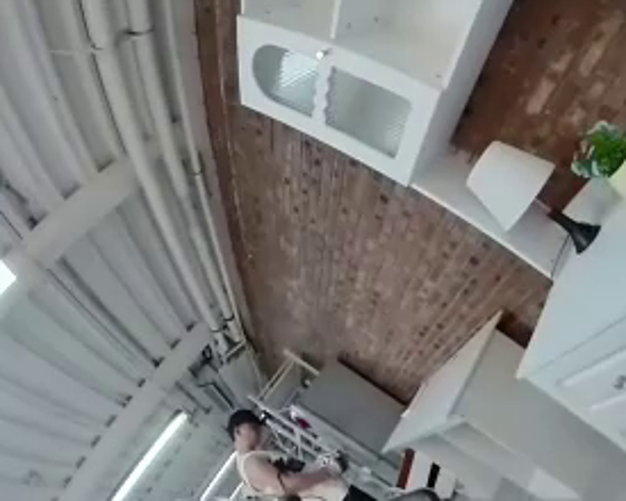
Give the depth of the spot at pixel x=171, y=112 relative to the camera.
roughly 1.91 m

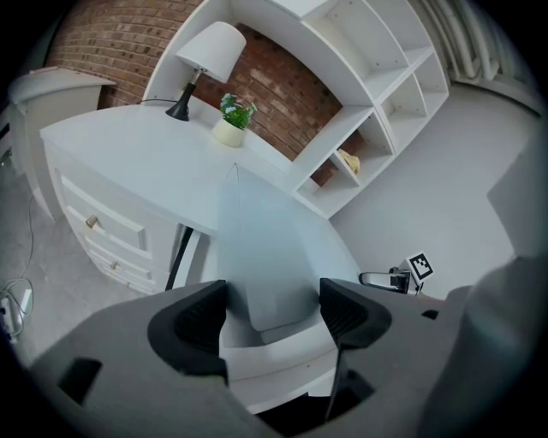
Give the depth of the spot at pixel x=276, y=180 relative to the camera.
roughly 0.54 m

